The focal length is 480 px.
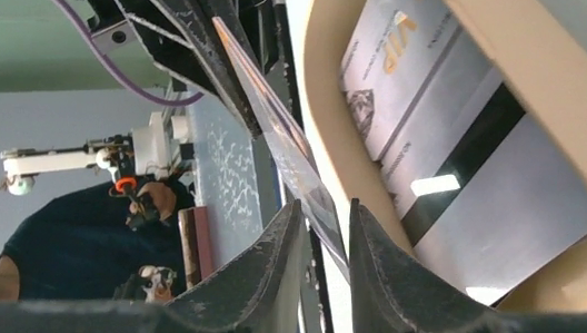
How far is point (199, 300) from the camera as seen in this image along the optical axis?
0.077m

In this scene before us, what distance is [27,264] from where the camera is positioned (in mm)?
1168

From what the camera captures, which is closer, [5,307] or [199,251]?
[5,307]

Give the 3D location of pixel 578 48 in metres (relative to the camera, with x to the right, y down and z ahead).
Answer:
(0.080, -0.033, 0.127)

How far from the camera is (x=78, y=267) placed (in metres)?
1.199

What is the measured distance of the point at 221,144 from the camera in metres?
0.636

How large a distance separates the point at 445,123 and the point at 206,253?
2.172 feet

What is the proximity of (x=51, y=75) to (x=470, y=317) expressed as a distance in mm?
2205

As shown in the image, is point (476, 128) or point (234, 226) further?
point (234, 226)

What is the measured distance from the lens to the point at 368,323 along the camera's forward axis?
83 millimetres

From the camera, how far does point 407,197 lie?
0.190m

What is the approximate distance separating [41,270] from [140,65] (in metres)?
1.094

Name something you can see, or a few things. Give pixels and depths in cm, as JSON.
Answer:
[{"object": "tray", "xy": [578, 113], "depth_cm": 10.8}]

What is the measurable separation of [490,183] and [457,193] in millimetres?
17

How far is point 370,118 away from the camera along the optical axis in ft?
0.696

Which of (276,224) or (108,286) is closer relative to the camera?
(276,224)

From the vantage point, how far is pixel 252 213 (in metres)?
0.513

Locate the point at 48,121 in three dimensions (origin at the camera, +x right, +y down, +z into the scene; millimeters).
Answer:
(-1018, -187, 2072)
